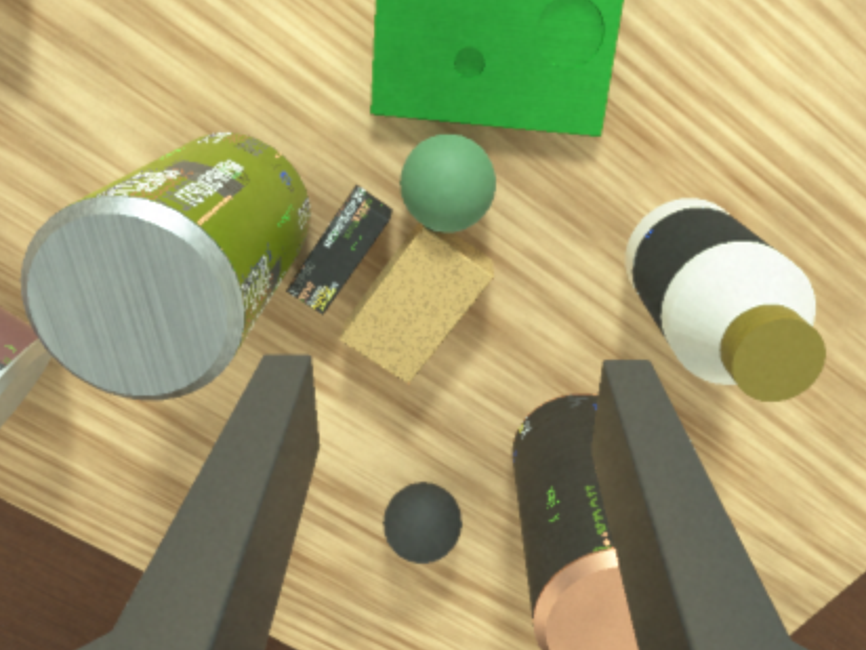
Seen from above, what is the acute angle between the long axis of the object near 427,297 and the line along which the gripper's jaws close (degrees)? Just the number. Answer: 54
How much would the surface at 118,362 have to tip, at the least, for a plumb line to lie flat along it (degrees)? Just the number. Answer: 90
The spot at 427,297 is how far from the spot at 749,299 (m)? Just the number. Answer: 0.13
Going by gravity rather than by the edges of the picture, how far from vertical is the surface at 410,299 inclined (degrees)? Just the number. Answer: 90
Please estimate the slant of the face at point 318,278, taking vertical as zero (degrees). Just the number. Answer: 90
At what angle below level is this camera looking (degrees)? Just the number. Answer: 67
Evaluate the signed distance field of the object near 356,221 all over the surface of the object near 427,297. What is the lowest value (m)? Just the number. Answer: 0.01
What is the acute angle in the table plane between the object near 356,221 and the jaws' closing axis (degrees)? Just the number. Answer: 55
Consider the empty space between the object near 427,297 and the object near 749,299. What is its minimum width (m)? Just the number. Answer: 0.06
